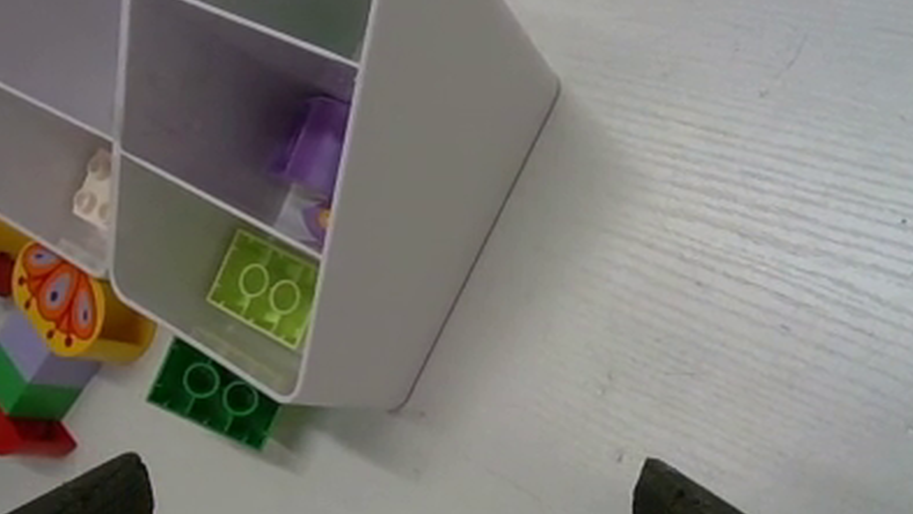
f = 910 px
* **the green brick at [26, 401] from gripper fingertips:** 0.30 meters
